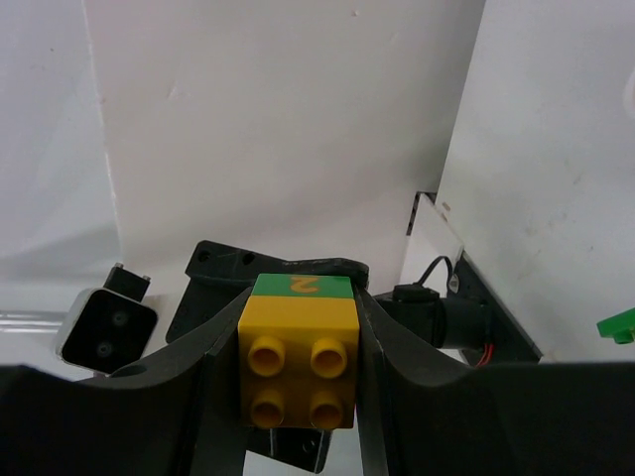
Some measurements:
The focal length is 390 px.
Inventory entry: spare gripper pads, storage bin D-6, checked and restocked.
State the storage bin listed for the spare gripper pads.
The spare gripper pads are in storage bin D-6.
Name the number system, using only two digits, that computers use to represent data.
Computers use the binary number system.
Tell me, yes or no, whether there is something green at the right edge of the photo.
Yes, part of a green object is visible at the right edge.
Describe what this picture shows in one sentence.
A black gripper holds a yellow and green toy brick in front of pale surfaces, with dark robot-like equipment behind it and part of a green piece at the right edge.
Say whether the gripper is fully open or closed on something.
The gripper is closed on a toy brick.
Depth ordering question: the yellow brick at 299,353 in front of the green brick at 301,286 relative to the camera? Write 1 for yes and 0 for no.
1
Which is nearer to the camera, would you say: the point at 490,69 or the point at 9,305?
The point at 490,69 is the nearer one.
